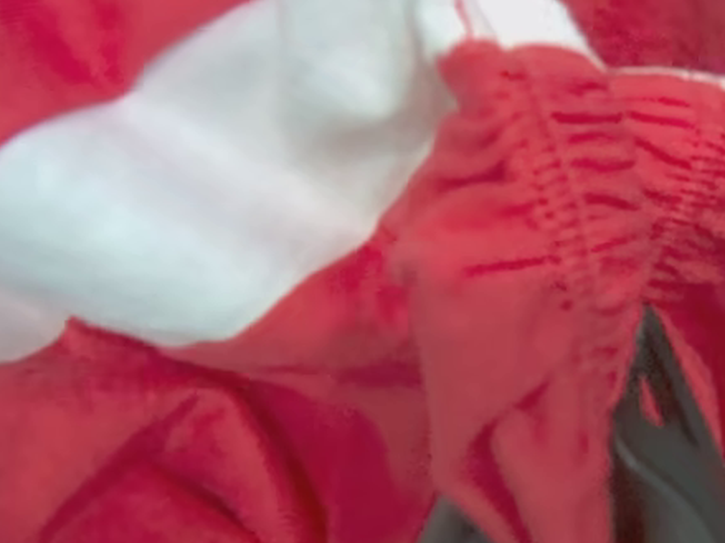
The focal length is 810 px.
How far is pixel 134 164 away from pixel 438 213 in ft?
0.139

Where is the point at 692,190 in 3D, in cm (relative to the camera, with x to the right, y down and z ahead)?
(3.7, -0.9, 8.5)

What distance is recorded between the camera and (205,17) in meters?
0.100

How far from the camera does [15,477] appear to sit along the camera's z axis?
129 mm

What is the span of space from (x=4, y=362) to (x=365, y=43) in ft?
0.261

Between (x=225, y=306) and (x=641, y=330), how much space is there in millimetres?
49

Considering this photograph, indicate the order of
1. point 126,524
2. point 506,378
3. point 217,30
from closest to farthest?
point 506,378, point 217,30, point 126,524

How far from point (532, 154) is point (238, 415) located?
0.229ft

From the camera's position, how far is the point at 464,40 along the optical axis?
0.262 feet

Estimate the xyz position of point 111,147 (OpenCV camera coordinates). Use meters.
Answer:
(-0.028, -0.014, 0.103)

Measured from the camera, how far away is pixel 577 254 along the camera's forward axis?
0.237 ft

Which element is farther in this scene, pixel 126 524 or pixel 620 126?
pixel 126 524

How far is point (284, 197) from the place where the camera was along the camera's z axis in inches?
4.02

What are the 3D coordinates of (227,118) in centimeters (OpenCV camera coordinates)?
(-1.5, -1.8, 10.2)

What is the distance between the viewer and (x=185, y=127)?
0.339 feet

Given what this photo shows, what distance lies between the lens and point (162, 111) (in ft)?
0.340

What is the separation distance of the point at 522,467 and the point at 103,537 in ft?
0.270

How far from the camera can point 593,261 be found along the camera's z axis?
73 mm

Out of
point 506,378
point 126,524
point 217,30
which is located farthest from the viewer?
point 126,524

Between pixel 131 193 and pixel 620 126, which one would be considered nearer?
pixel 620 126

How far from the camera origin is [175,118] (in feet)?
0.339
